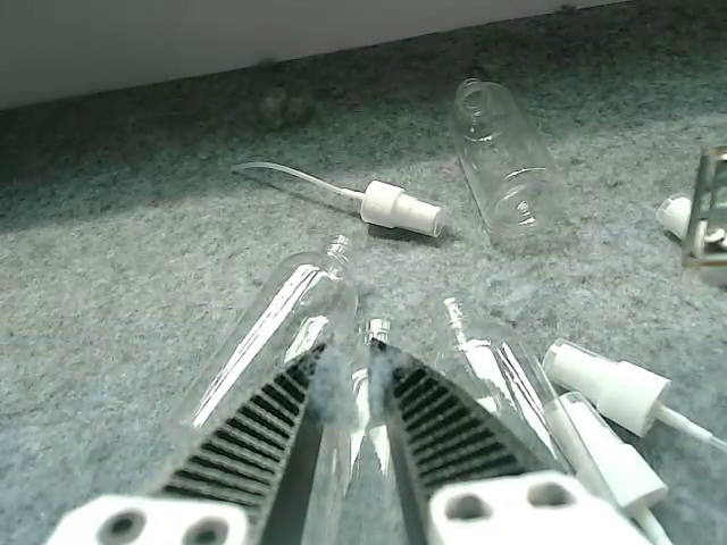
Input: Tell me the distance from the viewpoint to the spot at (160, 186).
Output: 0.334 meters
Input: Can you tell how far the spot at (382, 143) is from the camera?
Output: 0.335 meters
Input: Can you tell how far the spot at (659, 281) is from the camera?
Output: 0.238 meters
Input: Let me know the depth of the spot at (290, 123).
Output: 0.362 meters
